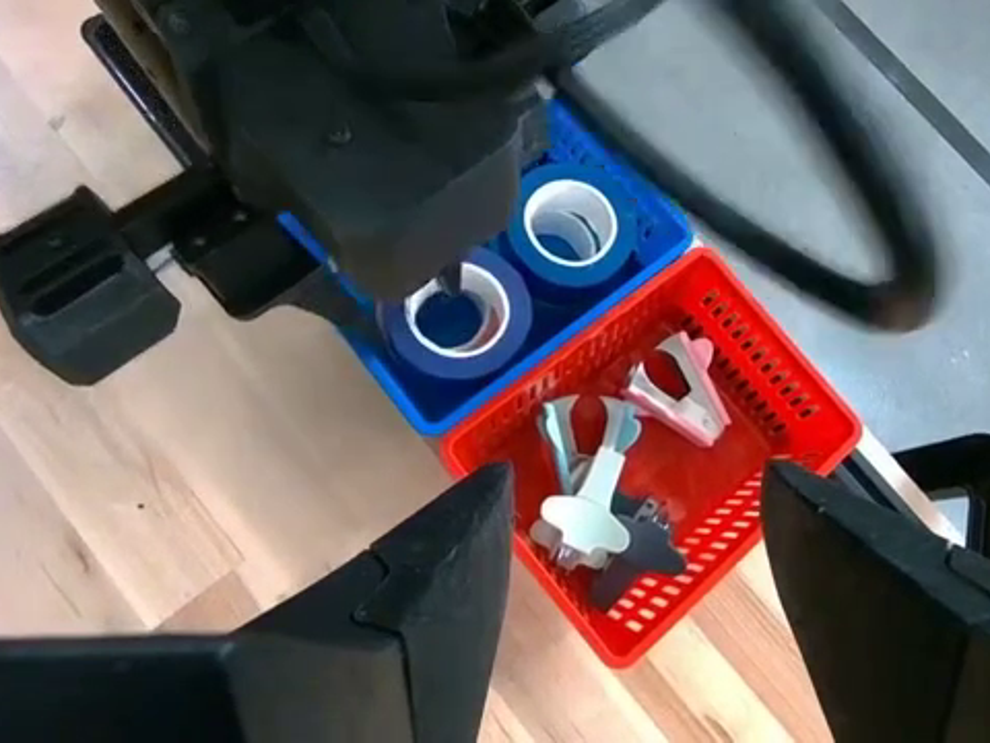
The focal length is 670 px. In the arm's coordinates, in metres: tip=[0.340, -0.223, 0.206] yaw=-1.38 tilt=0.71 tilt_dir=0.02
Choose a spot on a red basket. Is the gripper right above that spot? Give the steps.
Red basket: at (793, 422)
Where the gripper would land: (549, 560)
Error right in the picture ~ 0.117 m
Error up in the picture ~ 0.066 m
Picture right, in the arm's axes = (cos(yaw), sin(yaw)) = (cos(-1.38), sin(-1.38)) = (0.190, -0.982)
Picture up, in the arm's axes = (-sin(yaw), cos(yaw)) = (0.982, 0.190)
Move = error right * picture right + error up * picture up = 0.117 * (0.190, -0.982) + 0.066 * (0.982, 0.190) = (0.087, -0.102) m
New position = tip + move = (0.340, -0.223) + (0.087, -0.102) = (0.427, -0.325) m
Distance to move = sqrt(0.087**2 + (-0.102)**2) = 0.134 m
Lined up (within 0.02 m)? 0.134 >= 0.02, so no
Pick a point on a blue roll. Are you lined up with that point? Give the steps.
Blue roll: at (568, 236)
Where the gripper would land: (549, 560)
Error right in the picture ~ 0.006 m
Error up in the picture ~ 0.149 m
Picture right, in the arm's axes = (cos(yaw), sin(yaw)) = (cos(-1.38), sin(-1.38)) = (0.190, -0.982)
Picture up, in the arm's axes = (-sin(yaw), cos(yaw)) = (0.982, 0.190)
Move = error right * picture right + error up * picture up = 0.006 * (0.190, -0.982) + 0.149 * (0.982, 0.190) = (0.147, 0.022) m
New position = tip + move = (0.340, -0.223) + (0.147, 0.022) = (0.487, -0.201) m
Distance to move = sqrt(0.147**2 + 0.022**2) = 0.149 m
Lined up (within 0.02 m)? 0.149 >= 0.02, so no
